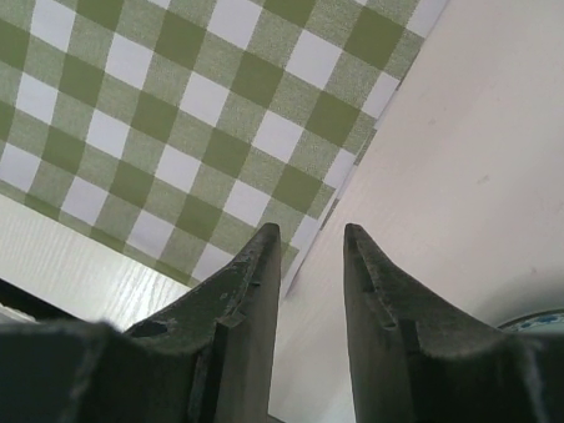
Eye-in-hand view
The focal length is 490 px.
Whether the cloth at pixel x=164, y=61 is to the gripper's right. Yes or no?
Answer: no
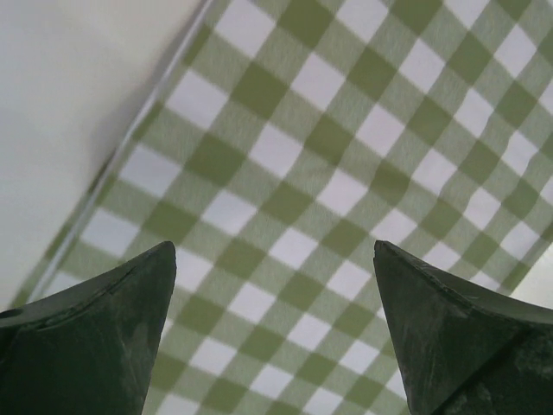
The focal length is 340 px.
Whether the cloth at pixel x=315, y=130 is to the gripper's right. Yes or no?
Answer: yes
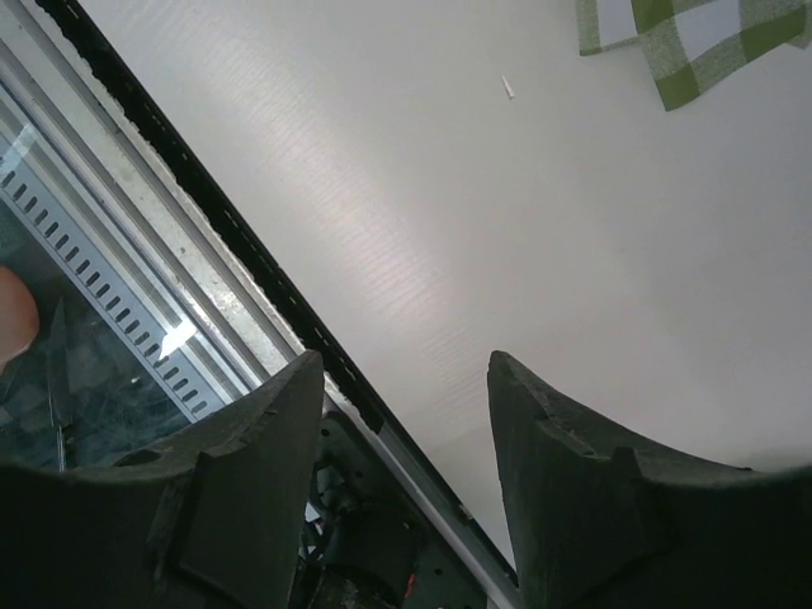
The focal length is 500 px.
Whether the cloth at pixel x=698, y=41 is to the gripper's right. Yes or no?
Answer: yes
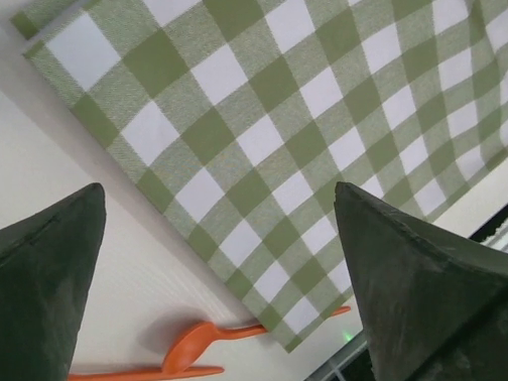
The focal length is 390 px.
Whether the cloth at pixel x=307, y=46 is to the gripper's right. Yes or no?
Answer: yes
